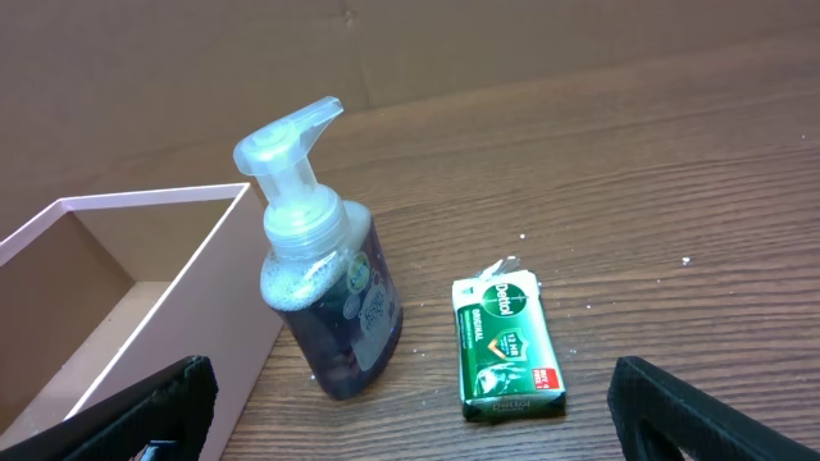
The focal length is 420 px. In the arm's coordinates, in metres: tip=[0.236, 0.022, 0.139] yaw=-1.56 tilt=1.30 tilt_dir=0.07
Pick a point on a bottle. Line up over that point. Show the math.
Bottle: at (328, 290)
Going straight down, the gripper lands: below the picture
Gap right in the picture ≈ -0.054 m
Gap up in the picture ≈ 0.091 m
Picture right, in the arm's axes = (cos(yaw), sin(yaw)) = (cos(-1.56), sin(-1.56)) = (0.011, -1.000)
Picture up, in the arm's axes = (-sin(yaw), cos(yaw)) = (1.000, 0.011)
Move = gap right * picture right + gap up * picture up = -0.054 * (0.011, -1.000) + 0.091 * (1.000, 0.011) = (0.090, 0.055) m
Goal = tip + move = (0.236, 0.022) + (0.090, 0.055) = (0.326, 0.077) m
Length of the move = sqrt(0.090^2 + 0.055^2) = 0.105 m
Lined up before moving (within 0.02 m)? 0.105 >= 0.02, so no
